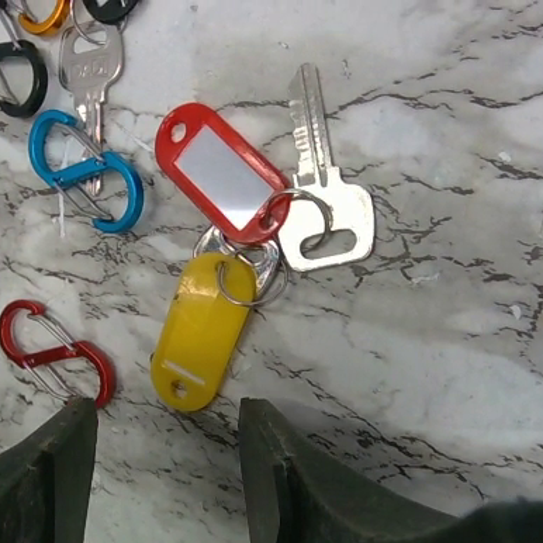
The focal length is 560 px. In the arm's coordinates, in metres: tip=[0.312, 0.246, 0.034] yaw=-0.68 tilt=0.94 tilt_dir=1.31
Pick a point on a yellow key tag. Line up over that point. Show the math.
Yellow key tag: at (204, 324)
Going straight down, the gripper lands at: (193, 400)
Gap right in the picture ≈ 0.006 m
Gap up in the picture ≈ 0.021 m
Picture right, in the arm's axes = (cos(yaw), sin(yaw)) = (cos(-0.68), sin(-0.68)) = (0.778, -0.629)
Picture up, in the arm's axes = (-sin(yaw), cos(yaw)) = (0.629, 0.778)
Move = gap right × picture right + gap up × picture up = 0.006 × (0.778, -0.629) + 0.021 × (0.629, 0.778) = (0.018, 0.013) m
Goal = tip + move = (0.312, 0.246) + (0.018, 0.013) = (0.330, 0.259) m
Length of the move = √(0.018² + 0.013²) = 0.022 m
Lined up before the move (within 0.02 m)? 0.022 ≥ 0.02, so no
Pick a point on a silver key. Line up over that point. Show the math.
Silver key: at (317, 176)
Going straight down, the gripper lands at: (193, 400)
Gap right in the picture ≈ 0.036 m
Gap up in the picture ≈ 0.060 m
Picture right, in the arm's axes = (cos(yaw), sin(yaw)) = (cos(-0.68), sin(-0.68)) = (0.778, -0.629)
Picture up, in the arm's axes = (-sin(yaw), cos(yaw)) = (0.629, 0.778)
Move = gap right × picture right + gap up × picture up = 0.036 × (0.778, -0.629) + 0.060 × (0.629, 0.778) = (0.066, 0.024) m
Goal = tip + move = (0.312, 0.246) + (0.066, 0.024) = (0.378, 0.270) m
Length of the move = √(0.066² + 0.024²) = 0.070 m
Lined up before the move (within 0.02 m)? 0.070 ≥ 0.02, so no
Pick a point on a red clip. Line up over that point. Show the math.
Red clip: at (72, 350)
Going straight down, the gripper lands at: (193, 400)
Gap right in the picture ≈ -0.045 m
Gap up in the picture ≈ 0.013 m
Picture right, in the arm's axes = (cos(yaw), sin(yaw)) = (cos(-0.68), sin(-0.68)) = (0.778, -0.629)
Picture up, in the arm's axes = (-sin(yaw), cos(yaw)) = (0.629, 0.778)
Move = gap right × picture right + gap up × picture up = -0.045 × (0.778, -0.629) + 0.013 × (0.629, 0.778) = (-0.027, 0.038) m
Goal = tip + move = (0.312, 0.246) + (-0.027, 0.038) = (0.285, 0.284) m
Length of the move = √((-0.027)² + 0.038²) = 0.047 m
Lined up before the move (within 0.02 m)? 0.047 ≥ 0.02, so no
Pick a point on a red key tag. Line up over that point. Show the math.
Red key tag: at (225, 176)
Going straight down, the gripper lands at: (193, 400)
Gap right in the picture ≈ 0.011 m
Gap up in the picture ≈ 0.063 m
Picture right, in the arm's axes = (cos(yaw), sin(yaw)) = (cos(-0.68), sin(-0.68)) = (0.778, -0.629)
Picture up, in the arm's axes = (-sin(yaw), cos(yaw)) = (0.629, 0.778)
Move = gap right × picture right + gap up × picture up = 0.011 × (0.778, -0.629) + 0.063 × (0.629, 0.778) = (0.048, 0.042) m
Goal = tip + move = (0.312, 0.246) + (0.048, 0.042) = (0.360, 0.288) m
Length of the move = √(0.048² + 0.042²) = 0.064 m
Lined up before the move (within 0.02 m)? 0.064 ≥ 0.02, so no
